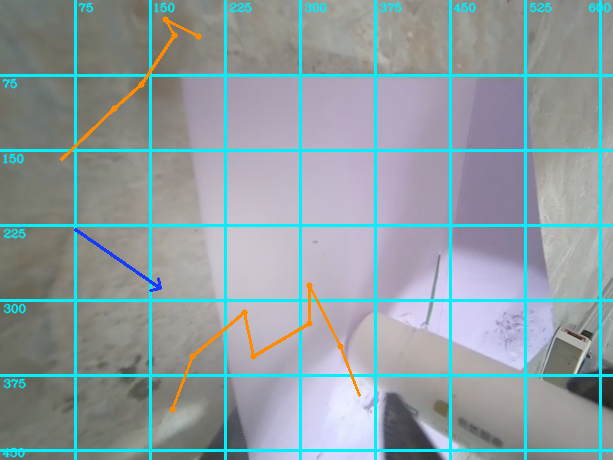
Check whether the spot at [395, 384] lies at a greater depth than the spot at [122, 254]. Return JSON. {"answer": true}
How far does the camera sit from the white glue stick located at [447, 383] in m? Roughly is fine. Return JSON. {"answer_m": 0.09}
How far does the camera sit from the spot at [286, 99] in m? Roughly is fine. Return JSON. {"answer_m": 0.07}
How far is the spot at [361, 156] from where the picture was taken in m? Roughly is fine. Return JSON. {"answer_m": 0.09}
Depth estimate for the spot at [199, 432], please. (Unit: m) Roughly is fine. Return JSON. {"answer_m": 0.09}
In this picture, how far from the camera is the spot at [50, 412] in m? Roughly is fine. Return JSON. {"answer_m": 0.07}
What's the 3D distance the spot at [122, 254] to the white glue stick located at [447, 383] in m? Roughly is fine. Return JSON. {"answer_m": 0.09}
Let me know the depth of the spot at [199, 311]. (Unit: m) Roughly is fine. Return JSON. {"answer_m": 0.08}
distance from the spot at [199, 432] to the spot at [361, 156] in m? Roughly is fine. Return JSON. {"answer_m": 0.08}
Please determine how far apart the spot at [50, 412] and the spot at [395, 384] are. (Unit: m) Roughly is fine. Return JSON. {"answer_m": 0.08}
